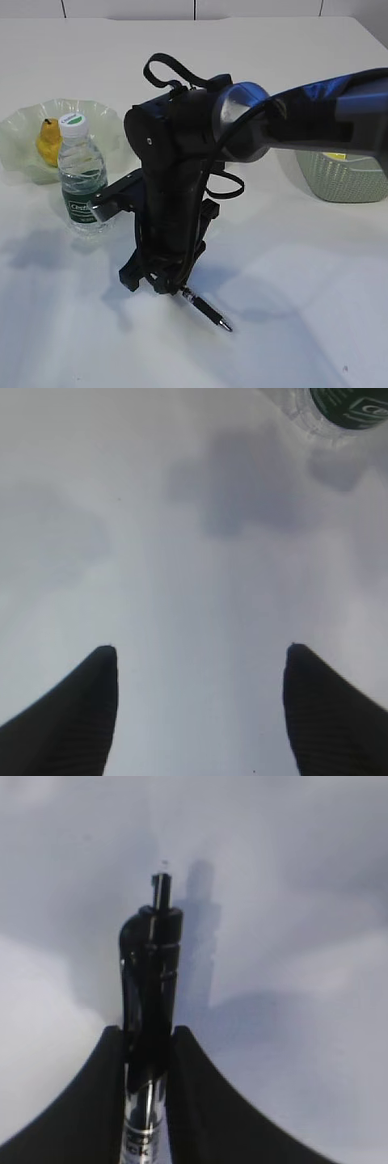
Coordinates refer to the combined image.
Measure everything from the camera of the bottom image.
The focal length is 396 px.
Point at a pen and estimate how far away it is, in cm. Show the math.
Location: (150, 962)
Endpoints: (123, 1016), (172, 1020)
Apparent size = √((172 − 123)² + (1020 − 1016)²) = 49 px
True size ≈ 1.3 cm
Distance from the camera = focal length × true size / apparent size = 396 × 1.3 / 49 = 10.5 cm
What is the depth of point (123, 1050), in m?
0.101
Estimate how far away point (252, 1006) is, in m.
0.125
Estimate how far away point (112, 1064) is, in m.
0.092
